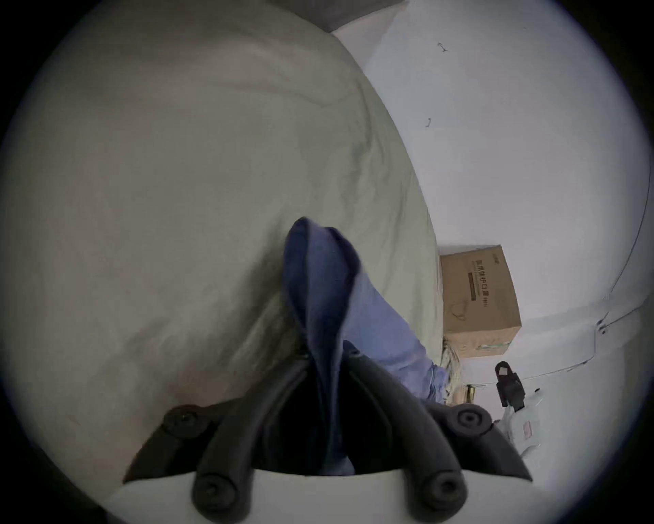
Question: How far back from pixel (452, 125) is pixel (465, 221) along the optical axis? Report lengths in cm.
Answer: 37.6

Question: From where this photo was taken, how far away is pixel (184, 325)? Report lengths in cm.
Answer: 6.7

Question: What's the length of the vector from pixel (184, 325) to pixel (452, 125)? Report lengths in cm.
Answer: 108.6

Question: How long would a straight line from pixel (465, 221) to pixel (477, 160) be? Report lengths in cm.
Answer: 41.3

